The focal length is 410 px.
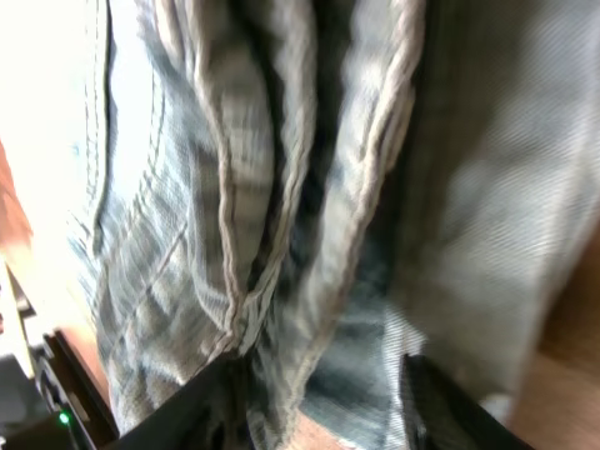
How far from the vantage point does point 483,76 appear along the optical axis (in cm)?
7.8

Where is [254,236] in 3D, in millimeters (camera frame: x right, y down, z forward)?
(-11, 3, 100)

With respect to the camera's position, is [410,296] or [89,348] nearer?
[410,296]

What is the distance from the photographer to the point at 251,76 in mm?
88

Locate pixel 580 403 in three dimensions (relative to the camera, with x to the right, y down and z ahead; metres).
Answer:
(0.064, 0.041, 0.088)

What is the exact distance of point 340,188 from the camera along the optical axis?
0.082 meters

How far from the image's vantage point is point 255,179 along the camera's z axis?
0.094m

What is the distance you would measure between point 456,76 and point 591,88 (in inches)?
0.95

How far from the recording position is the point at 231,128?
0.090 meters

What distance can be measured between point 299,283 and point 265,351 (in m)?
0.025

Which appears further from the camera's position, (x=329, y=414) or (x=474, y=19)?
(x=329, y=414)

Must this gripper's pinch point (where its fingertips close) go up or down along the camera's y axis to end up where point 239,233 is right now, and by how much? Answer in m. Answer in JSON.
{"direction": "up", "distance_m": 0.033}

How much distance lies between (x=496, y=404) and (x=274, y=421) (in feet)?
0.190

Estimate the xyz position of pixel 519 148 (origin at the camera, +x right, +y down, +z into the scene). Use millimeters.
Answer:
(43, -15, 77)

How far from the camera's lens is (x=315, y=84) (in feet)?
0.285

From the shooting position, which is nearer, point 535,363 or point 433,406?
point 433,406

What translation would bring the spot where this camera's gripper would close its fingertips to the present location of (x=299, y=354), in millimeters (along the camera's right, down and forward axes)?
(-5, -3, 6)

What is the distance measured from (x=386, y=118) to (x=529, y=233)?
0.038 meters

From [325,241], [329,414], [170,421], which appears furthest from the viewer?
[329,414]

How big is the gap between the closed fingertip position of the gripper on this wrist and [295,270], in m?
0.025

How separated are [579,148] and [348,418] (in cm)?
9.5

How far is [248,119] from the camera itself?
0.089 meters

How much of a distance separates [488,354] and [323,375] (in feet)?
0.164

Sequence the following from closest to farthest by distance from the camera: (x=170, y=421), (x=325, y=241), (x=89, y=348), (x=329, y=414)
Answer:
(x=170, y=421), (x=325, y=241), (x=329, y=414), (x=89, y=348)

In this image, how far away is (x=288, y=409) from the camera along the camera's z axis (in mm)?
108

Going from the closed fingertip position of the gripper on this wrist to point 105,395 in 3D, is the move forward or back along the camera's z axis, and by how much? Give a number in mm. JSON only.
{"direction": "forward", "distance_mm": 336}

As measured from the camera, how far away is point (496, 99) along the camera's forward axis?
7.7cm
